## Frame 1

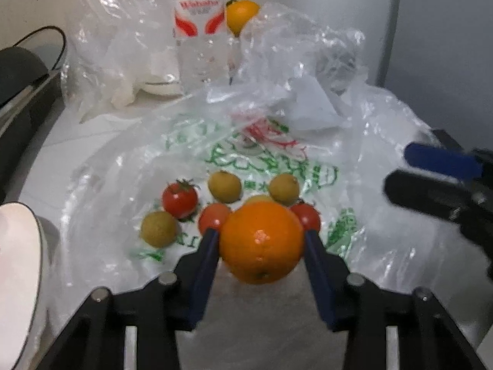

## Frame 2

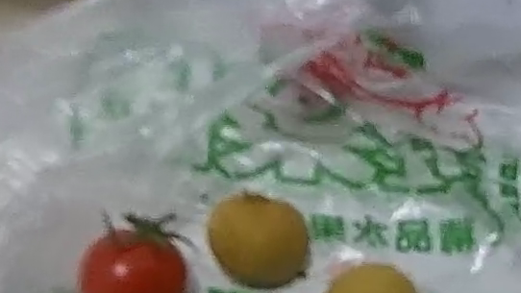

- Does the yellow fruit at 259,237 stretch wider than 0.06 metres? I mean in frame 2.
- No
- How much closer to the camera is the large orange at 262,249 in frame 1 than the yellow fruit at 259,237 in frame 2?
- 0.049 metres
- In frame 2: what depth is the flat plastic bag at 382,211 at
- Approximately 0.174 metres
